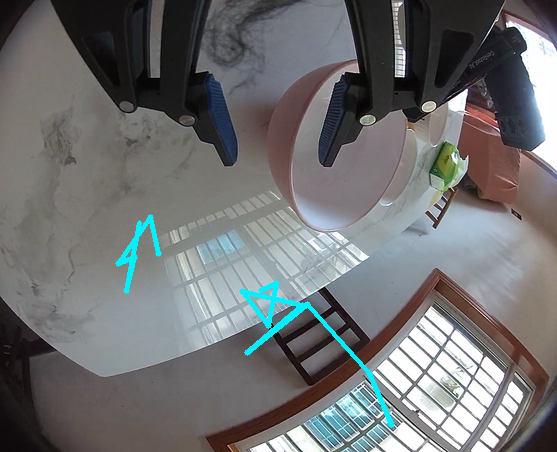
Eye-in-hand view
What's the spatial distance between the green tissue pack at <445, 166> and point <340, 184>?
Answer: 50.7 centimetres
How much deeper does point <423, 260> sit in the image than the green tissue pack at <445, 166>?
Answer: 66.1 centimetres
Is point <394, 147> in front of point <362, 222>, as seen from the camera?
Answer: yes
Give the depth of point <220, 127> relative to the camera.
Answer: 8.4 centimetres
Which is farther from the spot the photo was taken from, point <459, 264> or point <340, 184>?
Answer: point <459, 264>
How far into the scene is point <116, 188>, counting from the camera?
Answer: 14.0 centimetres
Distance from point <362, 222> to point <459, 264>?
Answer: 130.5 centimetres
